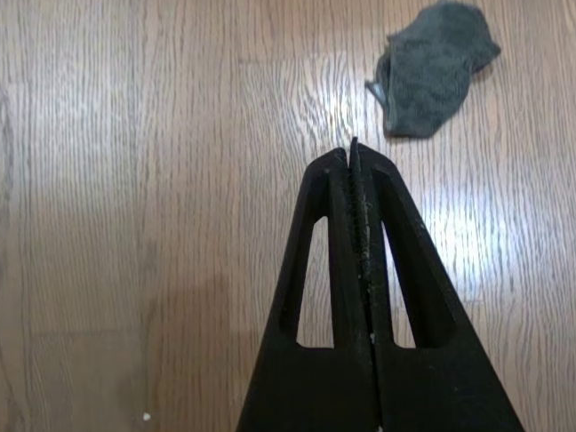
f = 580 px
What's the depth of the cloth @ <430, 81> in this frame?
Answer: 60.8 cm.
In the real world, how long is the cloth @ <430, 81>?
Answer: 16.3 cm.
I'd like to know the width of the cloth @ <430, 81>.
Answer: 10.5 cm.
